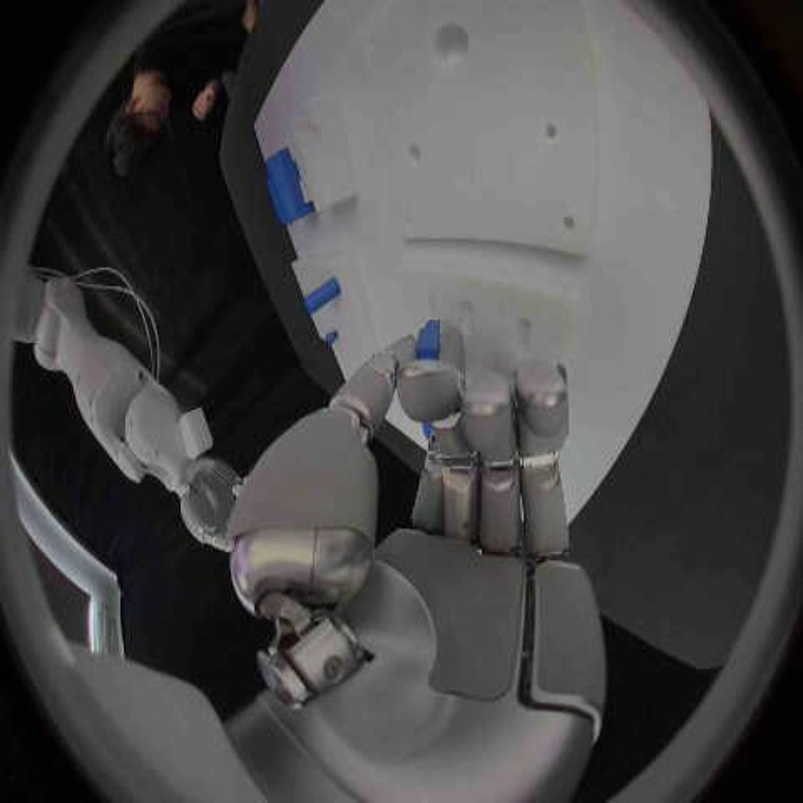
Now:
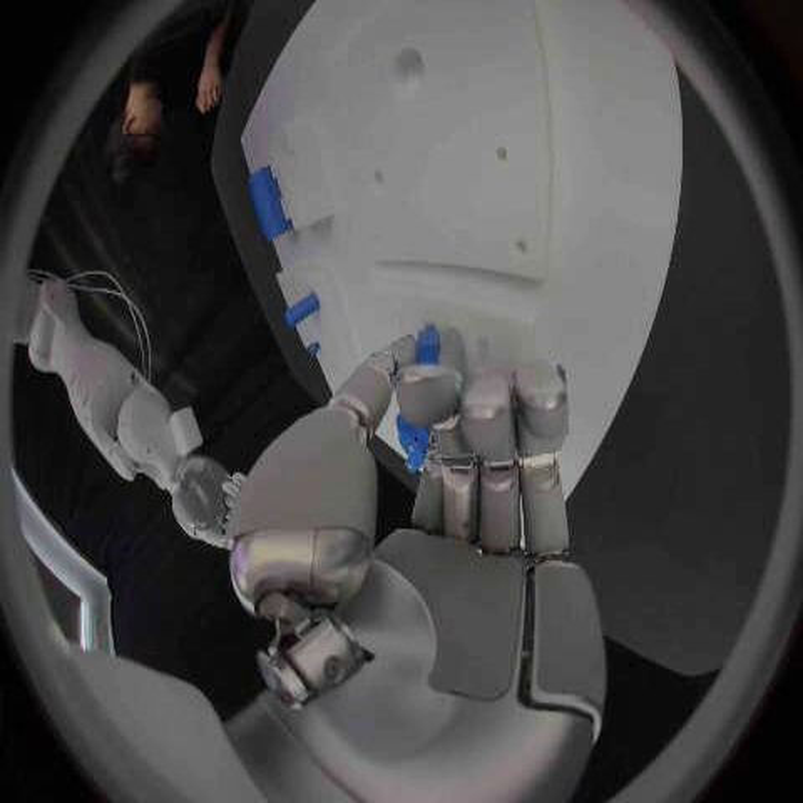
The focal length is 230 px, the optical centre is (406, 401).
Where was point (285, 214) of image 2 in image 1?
[304, 197]
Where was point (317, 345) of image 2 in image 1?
[334, 334]
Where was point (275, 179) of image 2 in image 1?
[294, 161]
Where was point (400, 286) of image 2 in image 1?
[433, 267]
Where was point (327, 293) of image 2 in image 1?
[348, 278]
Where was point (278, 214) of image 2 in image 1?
[296, 198]
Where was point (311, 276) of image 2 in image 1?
[332, 261]
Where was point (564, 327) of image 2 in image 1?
[605, 308]
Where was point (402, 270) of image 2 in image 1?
[435, 249]
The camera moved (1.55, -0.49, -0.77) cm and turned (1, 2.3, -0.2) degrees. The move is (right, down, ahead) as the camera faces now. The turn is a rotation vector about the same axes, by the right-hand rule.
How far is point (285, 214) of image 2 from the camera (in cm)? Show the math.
Match in image 1: (304, 197)
Lens distortion: too large to triangulate
Estimated depth: about 16.8 cm
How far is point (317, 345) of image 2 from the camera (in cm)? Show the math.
Match in image 1: (334, 334)
Lens distortion: too large to triangulate
Estimated depth: about 28.6 cm
